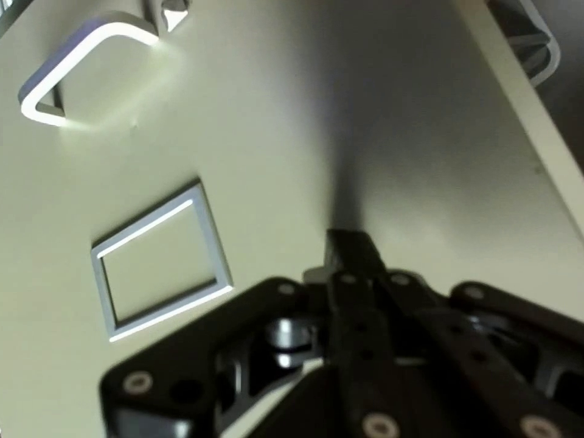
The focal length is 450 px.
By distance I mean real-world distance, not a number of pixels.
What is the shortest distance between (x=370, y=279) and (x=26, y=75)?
296 millimetres

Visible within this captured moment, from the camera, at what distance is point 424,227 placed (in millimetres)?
172

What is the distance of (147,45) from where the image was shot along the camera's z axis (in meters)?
0.25

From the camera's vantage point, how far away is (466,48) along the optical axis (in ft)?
0.55

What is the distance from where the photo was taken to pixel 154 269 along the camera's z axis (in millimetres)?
234

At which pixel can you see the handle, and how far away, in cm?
[64,61], 23.8 cm

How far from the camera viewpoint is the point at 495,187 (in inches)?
6.39

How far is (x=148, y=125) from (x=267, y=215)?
0.09 m

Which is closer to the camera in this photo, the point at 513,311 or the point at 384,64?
the point at 513,311

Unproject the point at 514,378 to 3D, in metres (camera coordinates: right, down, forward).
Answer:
(0.040, 0.029, 0.083)

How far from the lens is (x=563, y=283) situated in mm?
152

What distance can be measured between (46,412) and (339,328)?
10.46 inches

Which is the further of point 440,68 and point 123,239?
point 123,239

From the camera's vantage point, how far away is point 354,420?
7.1cm

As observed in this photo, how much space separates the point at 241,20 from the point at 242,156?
0.07 meters

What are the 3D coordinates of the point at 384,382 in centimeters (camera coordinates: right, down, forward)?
(1.6, 2.9, 8.0)

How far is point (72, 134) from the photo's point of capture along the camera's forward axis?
276 mm

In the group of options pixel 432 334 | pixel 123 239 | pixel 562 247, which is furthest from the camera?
pixel 123 239
